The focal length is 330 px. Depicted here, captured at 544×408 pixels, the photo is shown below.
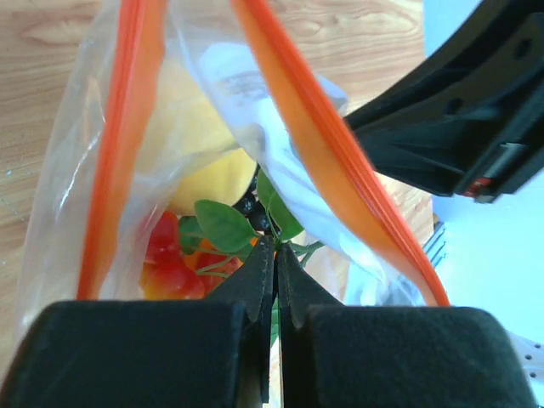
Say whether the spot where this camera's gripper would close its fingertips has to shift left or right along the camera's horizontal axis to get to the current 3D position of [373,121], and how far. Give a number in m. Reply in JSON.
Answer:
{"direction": "right", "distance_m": 0.057}

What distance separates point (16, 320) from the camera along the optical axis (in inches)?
6.60

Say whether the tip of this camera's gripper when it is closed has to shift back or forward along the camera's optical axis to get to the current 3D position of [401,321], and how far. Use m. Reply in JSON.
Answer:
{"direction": "back", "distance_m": 0.116}

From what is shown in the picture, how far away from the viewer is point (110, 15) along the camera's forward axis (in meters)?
0.189

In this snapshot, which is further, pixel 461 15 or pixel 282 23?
pixel 461 15

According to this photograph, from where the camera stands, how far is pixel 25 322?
0.556 ft

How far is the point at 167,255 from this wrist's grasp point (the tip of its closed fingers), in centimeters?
6.4

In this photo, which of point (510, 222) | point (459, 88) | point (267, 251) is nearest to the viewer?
point (267, 251)

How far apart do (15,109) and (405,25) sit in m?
0.496

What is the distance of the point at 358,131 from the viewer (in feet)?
0.642

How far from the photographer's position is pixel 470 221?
2.176ft

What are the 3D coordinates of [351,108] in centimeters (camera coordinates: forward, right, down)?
(39.0, 8.7, -11.6)

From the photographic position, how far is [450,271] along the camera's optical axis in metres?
0.732

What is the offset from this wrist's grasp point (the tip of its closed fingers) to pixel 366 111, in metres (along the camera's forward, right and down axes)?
(0.047, 0.054, -0.075)

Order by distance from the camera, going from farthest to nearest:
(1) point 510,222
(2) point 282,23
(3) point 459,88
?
(1) point 510,222 > (2) point 282,23 > (3) point 459,88

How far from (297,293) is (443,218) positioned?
70.1cm

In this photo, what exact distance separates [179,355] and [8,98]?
0.189 metres

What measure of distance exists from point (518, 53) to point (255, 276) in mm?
136

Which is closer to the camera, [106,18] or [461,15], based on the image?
[106,18]

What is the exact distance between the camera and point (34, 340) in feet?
0.104

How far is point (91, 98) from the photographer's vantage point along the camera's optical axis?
0.185m

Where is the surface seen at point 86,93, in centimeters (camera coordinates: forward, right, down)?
(18.4, -10.7, -6.3)

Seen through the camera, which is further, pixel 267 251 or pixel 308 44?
pixel 308 44

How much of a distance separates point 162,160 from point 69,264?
7.7 centimetres

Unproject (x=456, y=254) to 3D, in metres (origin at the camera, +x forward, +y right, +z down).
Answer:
(0.709, 0.385, 0.102)

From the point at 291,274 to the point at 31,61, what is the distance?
0.558 ft

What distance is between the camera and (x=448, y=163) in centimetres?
18.6
